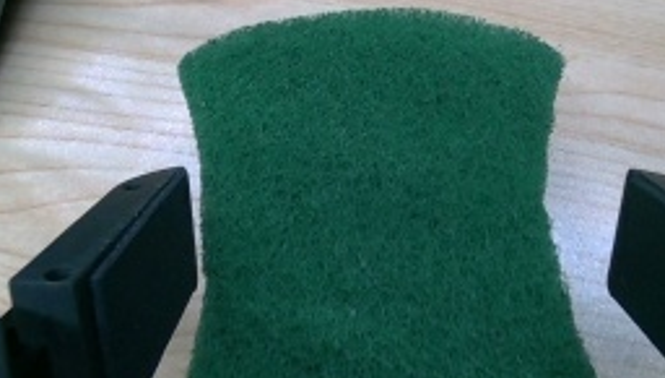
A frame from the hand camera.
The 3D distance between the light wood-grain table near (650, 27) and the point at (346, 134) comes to 10.3 cm.
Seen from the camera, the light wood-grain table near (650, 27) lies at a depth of 14.3 cm.
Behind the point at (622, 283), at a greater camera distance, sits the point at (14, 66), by 5.4 cm.
